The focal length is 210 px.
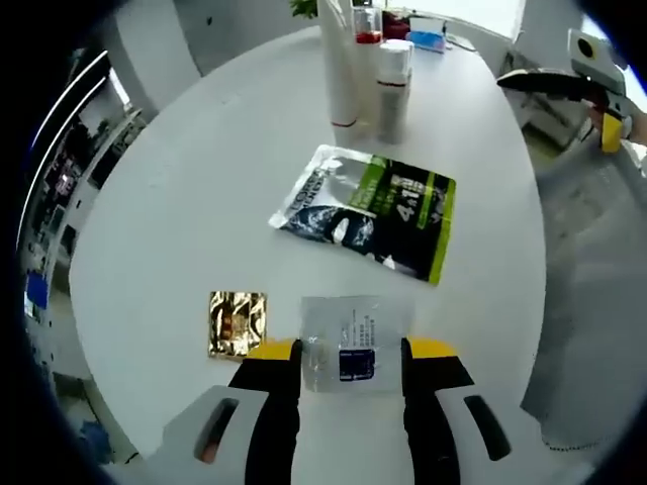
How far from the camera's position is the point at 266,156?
239 millimetres

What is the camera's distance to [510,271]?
0.526 ft

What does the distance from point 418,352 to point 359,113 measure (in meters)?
0.22

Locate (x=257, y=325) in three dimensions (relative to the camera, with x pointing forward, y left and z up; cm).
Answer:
(16.1, 7.3, -6.4)

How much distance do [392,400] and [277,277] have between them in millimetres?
139

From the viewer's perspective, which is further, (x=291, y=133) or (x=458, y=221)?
(x=291, y=133)

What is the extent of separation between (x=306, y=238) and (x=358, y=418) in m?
0.16

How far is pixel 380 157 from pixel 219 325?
23.6cm

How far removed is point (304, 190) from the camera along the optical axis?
0.681ft

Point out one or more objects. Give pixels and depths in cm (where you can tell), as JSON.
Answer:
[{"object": "gold foil sachet", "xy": [238, 323], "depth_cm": 16.2}, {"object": "blue label", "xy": [346, 354], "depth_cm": 11.8}, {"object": "red band", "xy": [392, 85]}, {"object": "white round table", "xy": [202, 182], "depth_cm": 23.6}, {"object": "blue box", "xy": [425, 38]}, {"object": "tall white tube", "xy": [339, 61]}]

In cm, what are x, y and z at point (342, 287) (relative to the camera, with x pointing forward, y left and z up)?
(17.0, 0.2, -3.1)

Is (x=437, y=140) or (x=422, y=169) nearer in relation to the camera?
(x=422, y=169)

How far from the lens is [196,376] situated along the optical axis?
142 mm

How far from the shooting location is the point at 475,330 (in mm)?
145

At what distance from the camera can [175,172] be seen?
0.26 metres

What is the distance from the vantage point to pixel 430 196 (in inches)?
7.63

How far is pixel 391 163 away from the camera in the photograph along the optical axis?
212 millimetres

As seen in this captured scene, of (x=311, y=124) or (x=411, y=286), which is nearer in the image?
(x=411, y=286)
